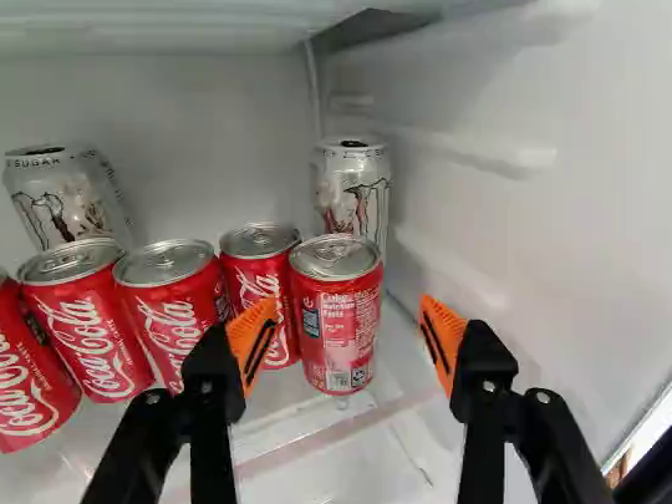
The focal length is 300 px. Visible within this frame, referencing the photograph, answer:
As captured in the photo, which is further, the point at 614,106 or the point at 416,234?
the point at 416,234

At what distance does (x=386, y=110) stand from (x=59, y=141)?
0.996 ft

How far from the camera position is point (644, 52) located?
0.316 ft

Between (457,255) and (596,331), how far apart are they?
3.44 inches

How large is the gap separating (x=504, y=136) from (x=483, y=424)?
0.14m

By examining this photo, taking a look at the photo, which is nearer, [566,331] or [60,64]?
[566,331]

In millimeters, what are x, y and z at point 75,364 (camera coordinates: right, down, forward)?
(-161, 70, 186)

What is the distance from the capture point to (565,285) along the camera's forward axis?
5.54 inches

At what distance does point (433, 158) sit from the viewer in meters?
0.20

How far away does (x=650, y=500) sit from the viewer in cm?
12.8

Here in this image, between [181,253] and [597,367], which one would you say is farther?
[181,253]

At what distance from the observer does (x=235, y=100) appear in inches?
12.73

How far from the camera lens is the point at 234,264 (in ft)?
0.62

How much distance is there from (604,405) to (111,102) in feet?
1.41

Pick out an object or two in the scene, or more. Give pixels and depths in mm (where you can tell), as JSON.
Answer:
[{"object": "clear shelf", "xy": [310, 437]}, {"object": "silver can", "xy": [355, 196], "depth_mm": 216}, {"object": "red drink can", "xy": [336, 320], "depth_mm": 176}]

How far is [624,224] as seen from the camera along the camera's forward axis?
11.4 centimetres

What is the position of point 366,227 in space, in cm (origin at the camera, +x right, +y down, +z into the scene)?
(2.4, -1.9, 22.7)

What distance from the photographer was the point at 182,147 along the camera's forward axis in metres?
0.32
